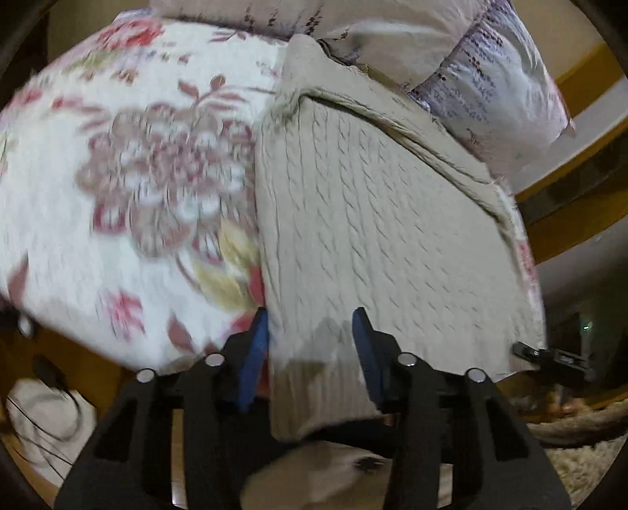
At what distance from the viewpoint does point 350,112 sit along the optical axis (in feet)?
0.834

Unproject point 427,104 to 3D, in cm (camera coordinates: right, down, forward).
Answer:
(24.2, -32.2, 38.1)

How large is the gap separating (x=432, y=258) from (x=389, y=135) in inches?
6.89

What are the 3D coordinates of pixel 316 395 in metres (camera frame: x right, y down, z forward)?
(0.003, 0.080, 0.125)

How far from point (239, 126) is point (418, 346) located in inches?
9.09

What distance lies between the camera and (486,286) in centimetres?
26.7

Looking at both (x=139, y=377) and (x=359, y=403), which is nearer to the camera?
(x=139, y=377)

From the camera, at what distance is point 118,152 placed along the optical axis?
0.112 meters

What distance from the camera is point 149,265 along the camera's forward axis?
4.27 inches

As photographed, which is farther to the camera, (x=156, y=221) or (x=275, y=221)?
(x=275, y=221)

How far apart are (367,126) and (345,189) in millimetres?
133

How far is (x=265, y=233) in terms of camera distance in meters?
0.144

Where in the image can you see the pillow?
[491,79]

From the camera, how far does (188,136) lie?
0.143 m

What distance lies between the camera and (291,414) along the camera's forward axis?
11.6cm

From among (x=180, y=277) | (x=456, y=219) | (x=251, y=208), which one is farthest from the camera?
(x=456, y=219)

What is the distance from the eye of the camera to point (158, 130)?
0.132 meters

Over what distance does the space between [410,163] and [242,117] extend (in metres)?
0.211

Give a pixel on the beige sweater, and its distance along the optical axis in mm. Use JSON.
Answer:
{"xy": [385, 235], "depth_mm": 192}
